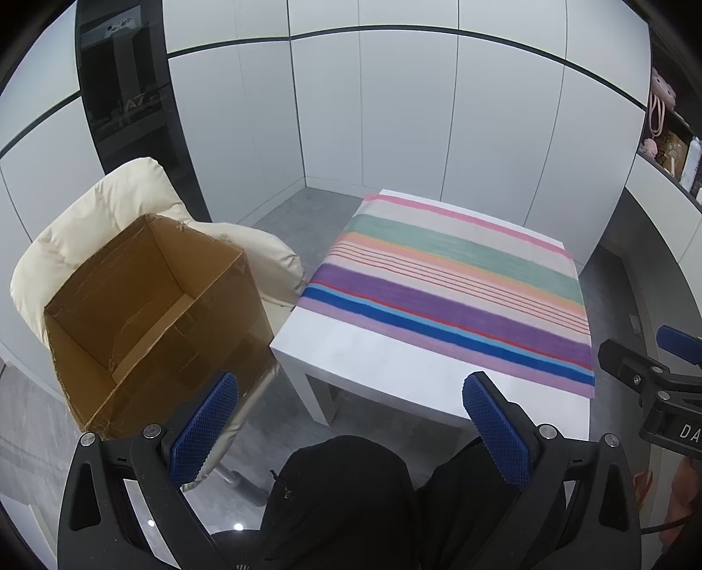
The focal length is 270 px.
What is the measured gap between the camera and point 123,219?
1.482 feet

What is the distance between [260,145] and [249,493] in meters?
1.491

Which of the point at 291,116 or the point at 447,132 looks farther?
the point at 291,116

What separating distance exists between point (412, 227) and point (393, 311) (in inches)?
9.66

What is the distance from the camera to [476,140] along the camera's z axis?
98.2 cm

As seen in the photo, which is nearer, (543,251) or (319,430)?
(543,251)

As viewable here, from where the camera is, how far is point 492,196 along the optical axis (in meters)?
1.136

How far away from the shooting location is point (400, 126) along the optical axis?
1121 millimetres

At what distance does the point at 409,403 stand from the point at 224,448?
305mm

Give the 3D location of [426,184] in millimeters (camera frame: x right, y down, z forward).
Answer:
(410, -592, 1290)

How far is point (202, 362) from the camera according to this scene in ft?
0.884

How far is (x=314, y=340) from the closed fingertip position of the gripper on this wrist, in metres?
0.281

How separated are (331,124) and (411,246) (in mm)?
1160

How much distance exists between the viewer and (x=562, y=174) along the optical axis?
836mm

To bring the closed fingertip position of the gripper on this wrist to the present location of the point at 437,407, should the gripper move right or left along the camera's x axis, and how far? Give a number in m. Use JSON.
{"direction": "right", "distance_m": 0.120}

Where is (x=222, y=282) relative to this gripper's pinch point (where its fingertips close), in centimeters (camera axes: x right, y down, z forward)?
(-13.4, -5.0, 13.4)

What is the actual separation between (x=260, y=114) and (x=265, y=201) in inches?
20.31

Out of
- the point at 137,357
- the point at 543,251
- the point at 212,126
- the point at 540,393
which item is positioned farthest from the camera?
the point at 212,126

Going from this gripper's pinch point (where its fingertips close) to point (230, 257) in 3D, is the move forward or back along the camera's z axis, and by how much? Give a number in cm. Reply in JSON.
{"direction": "forward", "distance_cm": 17.9}

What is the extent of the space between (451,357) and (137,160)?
803mm

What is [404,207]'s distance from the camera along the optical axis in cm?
64.7

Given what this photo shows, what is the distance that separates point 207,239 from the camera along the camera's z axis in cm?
31.1

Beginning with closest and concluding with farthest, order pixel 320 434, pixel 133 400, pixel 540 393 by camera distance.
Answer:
1. pixel 133 400
2. pixel 540 393
3. pixel 320 434

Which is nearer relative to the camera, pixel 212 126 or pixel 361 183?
pixel 212 126

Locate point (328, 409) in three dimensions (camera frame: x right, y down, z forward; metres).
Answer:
(-0.051, 0.287, 0.643)

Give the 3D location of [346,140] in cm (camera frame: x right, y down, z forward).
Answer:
(-1.4, -87.4, 132.1)

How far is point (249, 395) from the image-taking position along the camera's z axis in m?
0.407
